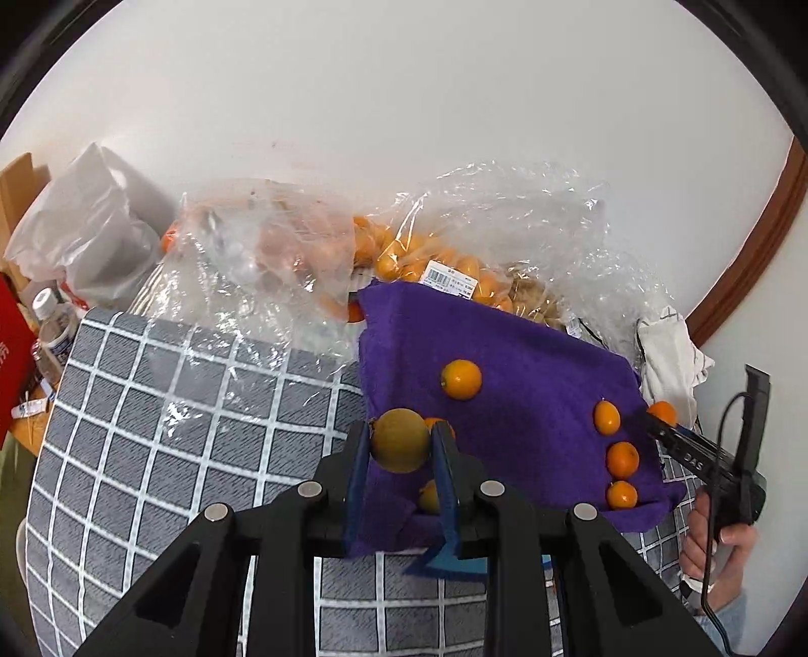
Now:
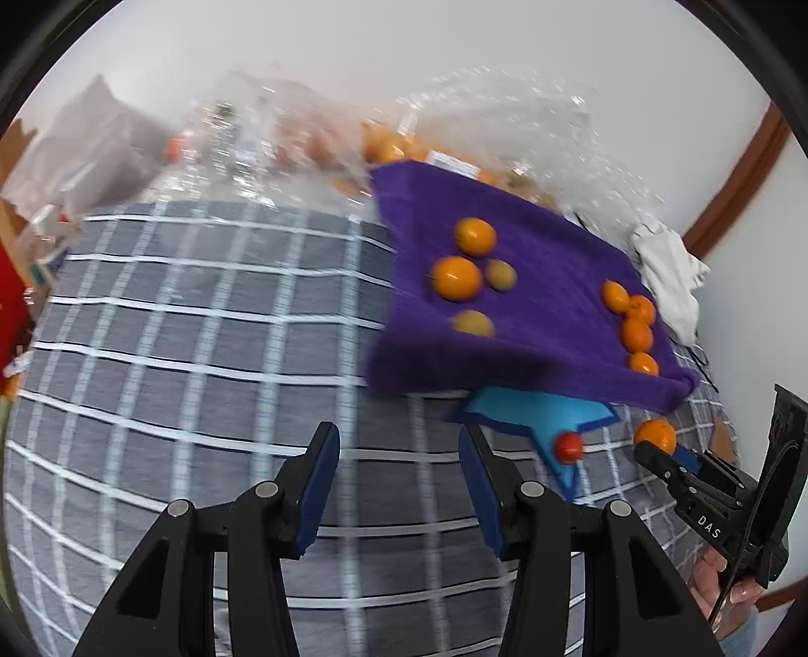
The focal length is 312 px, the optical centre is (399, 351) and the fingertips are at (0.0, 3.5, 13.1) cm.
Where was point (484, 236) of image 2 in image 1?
[469, 380]
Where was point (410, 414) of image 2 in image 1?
[376, 569]
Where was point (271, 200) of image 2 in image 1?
[256, 332]
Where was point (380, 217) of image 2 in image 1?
[363, 360]
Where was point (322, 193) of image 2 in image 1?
[311, 314]
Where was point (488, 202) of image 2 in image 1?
[482, 325]
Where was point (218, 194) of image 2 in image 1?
[207, 316]
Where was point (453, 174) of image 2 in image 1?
[446, 296]
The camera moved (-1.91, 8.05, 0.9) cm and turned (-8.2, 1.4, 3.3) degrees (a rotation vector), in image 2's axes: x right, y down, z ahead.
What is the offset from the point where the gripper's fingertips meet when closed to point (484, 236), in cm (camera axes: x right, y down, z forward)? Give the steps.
Match in image 1: (469, 380)
Lens distortion: too large to triangulate
Depth ≈ 23.7 cm
Right of the camera ≈ 7.0 cm
Down from the camera ≈ -9.5 cm
From the fingertips = (right, down, depth) - fingertips = (7.0, -9.5, 23.7) - (0.0, 3.5, 13.1) = (7.0, -13.0, 10.6) cm
Between the fingers? no
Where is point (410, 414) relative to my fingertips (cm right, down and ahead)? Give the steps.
Match in image 1: (376, 569)
Lens distortion: too large to triangulate
Depth ≈ 17.2 cm
Right of the camera = (x - centre x) * depth / focal length = (410 - 399) * 17.2 / 312 = 0.6 cm
Down from the camera = (y - centre y) * depth / focal length = (414 - 351) * 17.2 / 312 = 3.5 cm
From the fingertips = (right, down, depth) - fingertips = (0.6, 3.5, 17.2) - (0.0, 3.5, 13.1) = (0.6, 0.0, 4.1) cm
Between the fingers? no
